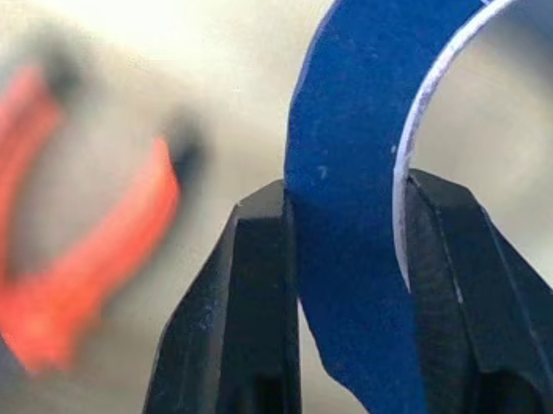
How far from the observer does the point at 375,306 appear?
10.0 cm

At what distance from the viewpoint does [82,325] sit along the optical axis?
20.1 centimetres

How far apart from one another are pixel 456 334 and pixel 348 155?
0.117 ft

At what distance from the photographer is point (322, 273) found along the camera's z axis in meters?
0.10

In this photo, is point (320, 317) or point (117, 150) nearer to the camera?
point (320, 317)

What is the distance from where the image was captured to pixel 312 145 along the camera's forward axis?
9.7cm

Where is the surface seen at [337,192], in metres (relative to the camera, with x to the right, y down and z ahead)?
(0.010, -0.002, 0.097)

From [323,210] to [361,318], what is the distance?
0.02 meters

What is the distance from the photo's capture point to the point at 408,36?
0.314 feet

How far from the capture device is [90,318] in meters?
0.20

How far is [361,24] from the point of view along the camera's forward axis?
0.10 meters

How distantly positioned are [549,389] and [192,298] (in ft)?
0.13

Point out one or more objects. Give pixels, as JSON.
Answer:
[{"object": "blue tape", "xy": [508, 33]}]

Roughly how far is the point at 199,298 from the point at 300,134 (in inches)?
1.32

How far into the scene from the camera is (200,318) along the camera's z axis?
0.07m

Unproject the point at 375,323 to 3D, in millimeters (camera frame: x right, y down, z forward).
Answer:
(16, 18, 100)

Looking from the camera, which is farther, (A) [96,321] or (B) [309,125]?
(A) [96,321]
